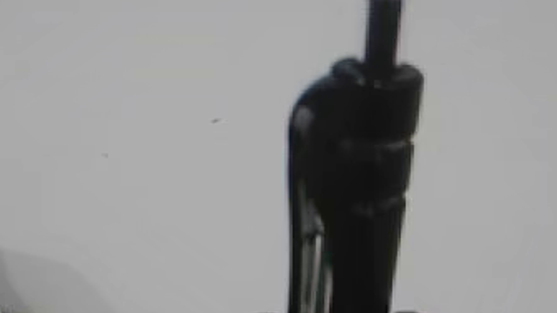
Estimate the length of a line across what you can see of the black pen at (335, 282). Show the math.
True size ≈ 1.4 cm
Endpoints: (290, 277), (392, 289)
Size in pixels = √((392 − 290)² + (289 − 277)²) = 103 px
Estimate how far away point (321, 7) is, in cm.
59.2
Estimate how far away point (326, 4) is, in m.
0.597
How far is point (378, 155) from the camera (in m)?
0.099
